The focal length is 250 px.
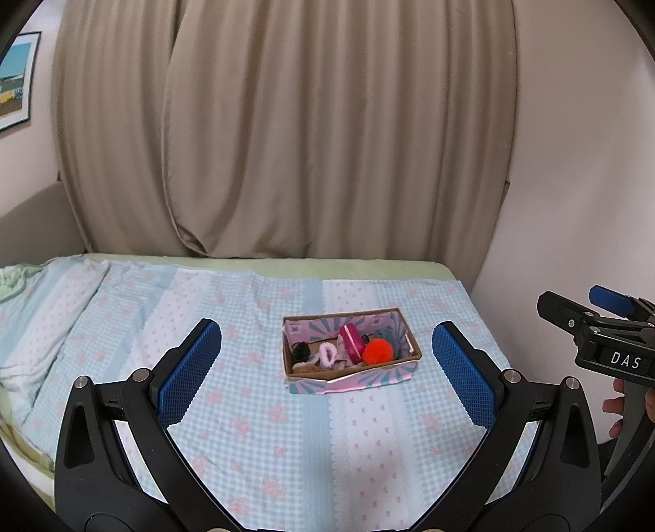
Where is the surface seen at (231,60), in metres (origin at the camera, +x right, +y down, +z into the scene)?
(-0.307, -0.609, 0.584)

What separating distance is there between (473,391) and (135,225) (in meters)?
1.213

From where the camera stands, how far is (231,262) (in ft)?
3.062

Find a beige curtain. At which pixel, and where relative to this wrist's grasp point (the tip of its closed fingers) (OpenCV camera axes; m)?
(286, 143), offset (-0.137, -0.396, 0.644)

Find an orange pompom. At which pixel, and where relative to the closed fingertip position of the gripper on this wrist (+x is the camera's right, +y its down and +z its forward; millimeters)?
(378,351), offset (117, 192, 407)

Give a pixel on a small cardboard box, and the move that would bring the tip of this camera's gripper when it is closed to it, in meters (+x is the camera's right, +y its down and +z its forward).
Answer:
(413, 348), offset (0.204, 0.195, 0.419)

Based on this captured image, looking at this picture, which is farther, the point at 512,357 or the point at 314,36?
the point at 512,357

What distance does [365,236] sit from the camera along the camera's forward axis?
1008mm

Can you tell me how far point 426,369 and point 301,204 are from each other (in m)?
0.697

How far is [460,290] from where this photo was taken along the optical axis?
85.3 cm

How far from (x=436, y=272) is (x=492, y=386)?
3.227ft

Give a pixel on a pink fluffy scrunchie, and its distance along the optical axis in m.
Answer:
(327,355), 0.586 m

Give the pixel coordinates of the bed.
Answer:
[286,429]

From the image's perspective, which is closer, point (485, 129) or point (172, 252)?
point (485, 129)

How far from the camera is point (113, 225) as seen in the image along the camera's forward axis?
33.90 inches

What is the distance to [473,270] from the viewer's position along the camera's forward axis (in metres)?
0.982

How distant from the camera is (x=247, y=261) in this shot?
953 millimetres

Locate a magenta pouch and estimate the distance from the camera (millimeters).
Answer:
(351, 339), 574 millimeters

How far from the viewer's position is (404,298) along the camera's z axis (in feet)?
2.671

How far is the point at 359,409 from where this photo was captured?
0.502m

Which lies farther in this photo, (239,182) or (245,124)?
(239,182)

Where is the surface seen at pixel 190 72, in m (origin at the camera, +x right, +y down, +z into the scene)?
(-0.443, -0.580, 0.568)

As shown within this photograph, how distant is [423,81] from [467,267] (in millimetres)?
784
